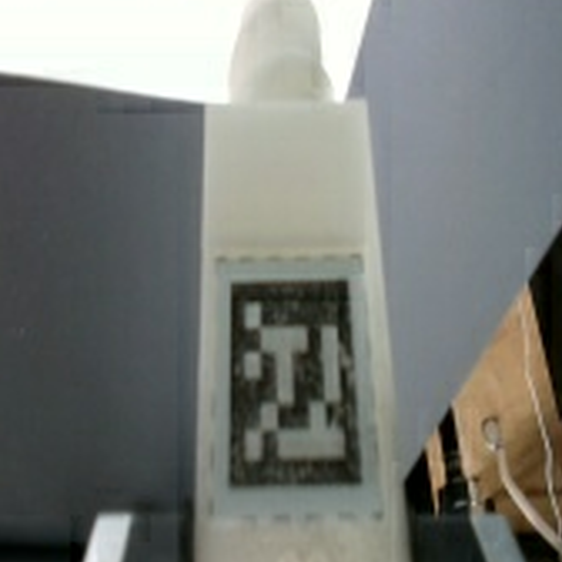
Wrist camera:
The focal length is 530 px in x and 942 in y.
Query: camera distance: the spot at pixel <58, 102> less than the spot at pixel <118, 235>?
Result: Yes
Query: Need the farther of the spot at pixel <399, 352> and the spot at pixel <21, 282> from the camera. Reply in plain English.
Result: The spot at pixel <399, 352>, by depth.
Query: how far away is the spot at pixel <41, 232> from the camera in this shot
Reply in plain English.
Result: Around 251 mm.
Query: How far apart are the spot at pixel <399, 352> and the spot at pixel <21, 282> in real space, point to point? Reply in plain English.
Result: Somewhere around 221 mm.
